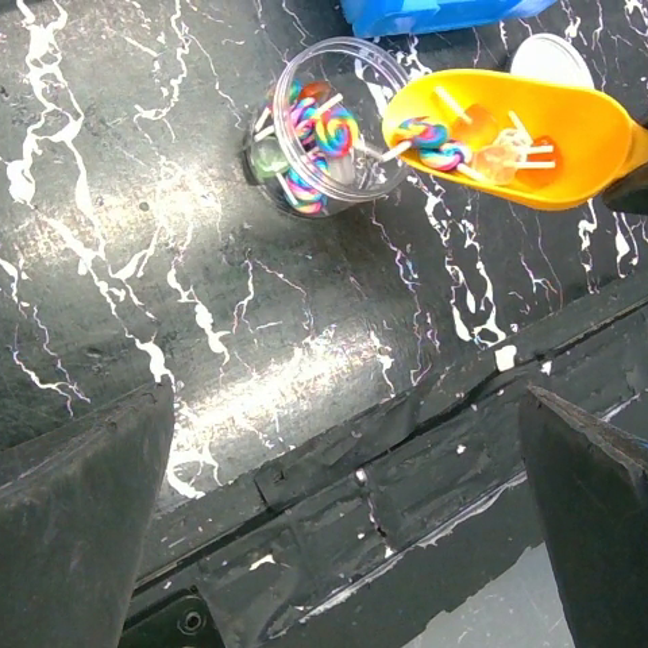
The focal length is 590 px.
Measured sideways from the fingers, the position of the white round lid is 0.15 meters to the right.
The gap between the jaw tips and the jar is about 0.19 meters.
The approach-axis offset between the TCP and the white round lid is 0.36 meters.
